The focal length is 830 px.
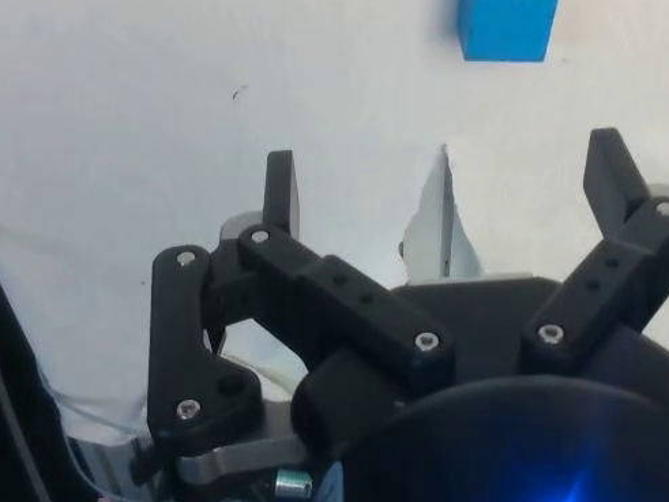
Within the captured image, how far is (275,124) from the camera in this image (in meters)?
0.61

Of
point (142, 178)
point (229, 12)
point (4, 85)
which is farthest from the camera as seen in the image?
point (142, 178)

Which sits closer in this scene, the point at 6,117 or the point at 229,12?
the point at 229,12

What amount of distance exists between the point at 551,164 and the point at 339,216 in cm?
16.8

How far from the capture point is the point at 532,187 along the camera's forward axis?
644 millimetres

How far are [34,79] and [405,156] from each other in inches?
10.57

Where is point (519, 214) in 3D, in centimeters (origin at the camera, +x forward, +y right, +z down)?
(66.3, 14.8, -2.9)

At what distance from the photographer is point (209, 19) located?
1.812 feet

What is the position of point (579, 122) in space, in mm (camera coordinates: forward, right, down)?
(604, 177, -93)

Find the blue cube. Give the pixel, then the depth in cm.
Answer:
(507, 4), 48.7 cm

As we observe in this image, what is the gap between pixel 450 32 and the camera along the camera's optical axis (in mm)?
557

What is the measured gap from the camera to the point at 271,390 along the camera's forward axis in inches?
31.41

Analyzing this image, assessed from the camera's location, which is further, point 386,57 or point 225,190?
point 225,190

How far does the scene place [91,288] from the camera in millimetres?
723

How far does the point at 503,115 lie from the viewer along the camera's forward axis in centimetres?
60.0

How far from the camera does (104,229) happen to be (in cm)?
67.8

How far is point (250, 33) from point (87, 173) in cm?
17.7

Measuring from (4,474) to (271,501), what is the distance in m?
0.38
